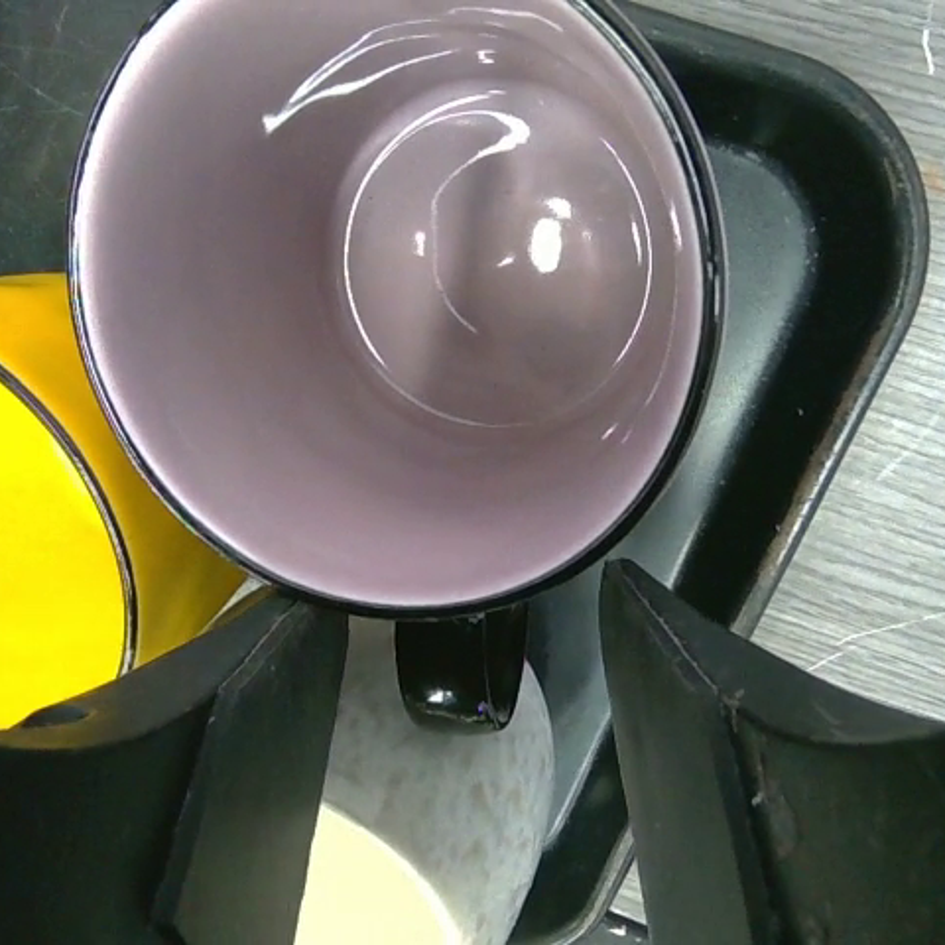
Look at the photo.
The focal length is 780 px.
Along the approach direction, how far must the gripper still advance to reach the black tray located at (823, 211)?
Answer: 0.061 m
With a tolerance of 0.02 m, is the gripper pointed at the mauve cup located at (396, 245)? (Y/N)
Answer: N
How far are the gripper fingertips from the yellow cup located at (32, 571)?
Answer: 0.077 m
